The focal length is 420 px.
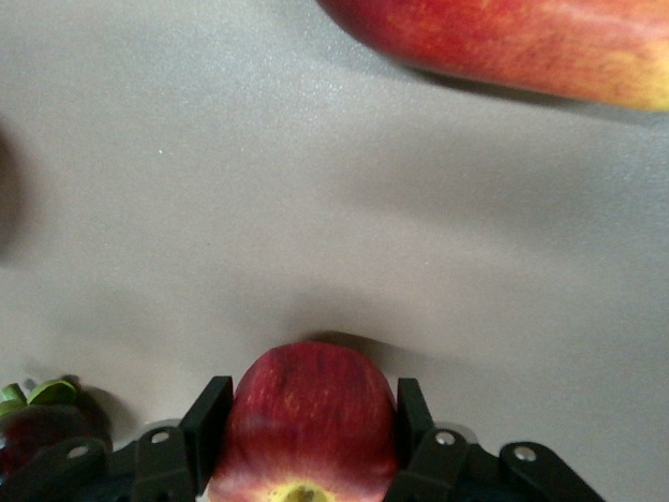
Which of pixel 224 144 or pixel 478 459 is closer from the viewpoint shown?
pixel 478 459

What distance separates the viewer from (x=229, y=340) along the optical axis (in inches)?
7.48

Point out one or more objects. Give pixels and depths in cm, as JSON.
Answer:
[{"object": "dark round fruit", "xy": [26, 437], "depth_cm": 18.7}, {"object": "small red apple", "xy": [303, 426], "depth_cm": 12.4}]

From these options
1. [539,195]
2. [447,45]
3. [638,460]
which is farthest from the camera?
[638,460]

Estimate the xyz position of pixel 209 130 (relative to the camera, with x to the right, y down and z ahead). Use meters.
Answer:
(-0.049, -0.047, 0.162)

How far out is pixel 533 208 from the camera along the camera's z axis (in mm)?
144

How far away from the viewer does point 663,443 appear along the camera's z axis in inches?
6.23

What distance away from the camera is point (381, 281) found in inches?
6.50

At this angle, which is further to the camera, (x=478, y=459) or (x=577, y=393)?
(x=577, y=393)

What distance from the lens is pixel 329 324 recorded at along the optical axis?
176mm

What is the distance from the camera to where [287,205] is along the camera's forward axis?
165 mm

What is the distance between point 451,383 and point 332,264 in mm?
70

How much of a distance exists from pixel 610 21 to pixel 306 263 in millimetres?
121

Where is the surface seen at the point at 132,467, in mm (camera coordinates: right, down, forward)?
(-51, 55, 105)

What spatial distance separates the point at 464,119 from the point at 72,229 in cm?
17.6

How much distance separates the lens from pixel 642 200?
13.5cm

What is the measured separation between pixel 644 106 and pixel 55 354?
269 mm

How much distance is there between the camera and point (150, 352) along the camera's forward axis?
0.666 ft
